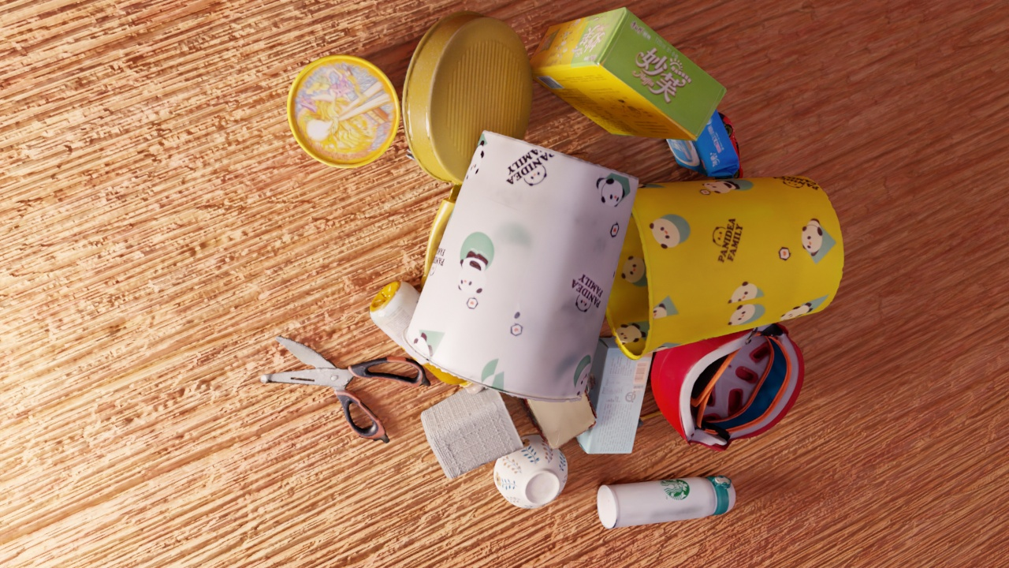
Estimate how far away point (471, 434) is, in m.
0.96
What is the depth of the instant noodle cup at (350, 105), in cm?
82.0
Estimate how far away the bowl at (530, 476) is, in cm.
107.7
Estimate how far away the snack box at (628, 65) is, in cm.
85.8
